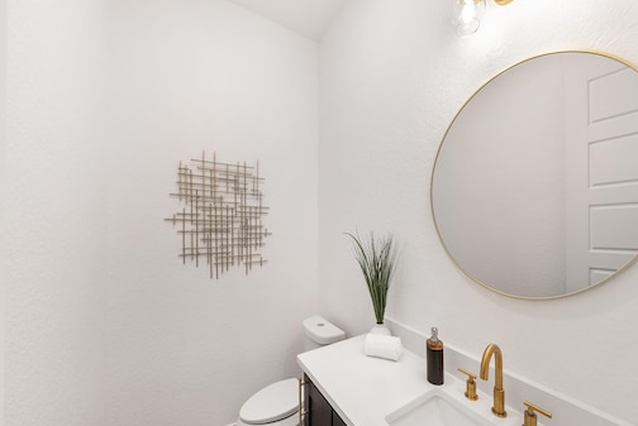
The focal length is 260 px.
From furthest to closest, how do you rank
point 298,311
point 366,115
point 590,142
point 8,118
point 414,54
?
1. point 298,311
2. point 366,115
3. point 414,54
4. point 8,118
5. point 590,142

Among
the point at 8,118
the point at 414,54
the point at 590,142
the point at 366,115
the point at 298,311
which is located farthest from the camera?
the point at 298,311

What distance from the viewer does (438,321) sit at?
0.96 meters

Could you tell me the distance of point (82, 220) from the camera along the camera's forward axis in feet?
3.73

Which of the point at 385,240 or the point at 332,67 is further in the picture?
the point at 332,67

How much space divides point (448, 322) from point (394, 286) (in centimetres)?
31

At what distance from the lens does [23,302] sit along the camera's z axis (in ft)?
2.45

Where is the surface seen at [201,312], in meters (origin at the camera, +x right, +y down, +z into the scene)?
(-0.68, 0.62, 1.58)

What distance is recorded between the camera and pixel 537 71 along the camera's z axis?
73 cm

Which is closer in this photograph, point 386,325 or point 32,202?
point 32,202

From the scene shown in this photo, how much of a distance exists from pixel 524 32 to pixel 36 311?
65.0 inches

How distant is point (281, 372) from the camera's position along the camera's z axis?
5.72 feet

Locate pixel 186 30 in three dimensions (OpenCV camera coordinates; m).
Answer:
(-0.73, -1.02, 1.68)

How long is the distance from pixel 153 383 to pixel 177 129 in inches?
55.9

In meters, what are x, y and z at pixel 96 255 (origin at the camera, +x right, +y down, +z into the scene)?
(-0.98, 0.21, 1.27)

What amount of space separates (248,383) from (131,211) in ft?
4.09

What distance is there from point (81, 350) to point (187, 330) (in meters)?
0.51

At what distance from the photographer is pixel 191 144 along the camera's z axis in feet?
5.34

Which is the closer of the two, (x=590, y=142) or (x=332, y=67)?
(x=590, y=142)

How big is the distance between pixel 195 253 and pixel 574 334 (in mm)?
1712

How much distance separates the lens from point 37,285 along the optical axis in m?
0.81

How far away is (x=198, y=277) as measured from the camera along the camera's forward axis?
1583mm

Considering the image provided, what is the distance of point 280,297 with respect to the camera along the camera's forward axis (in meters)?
1.79
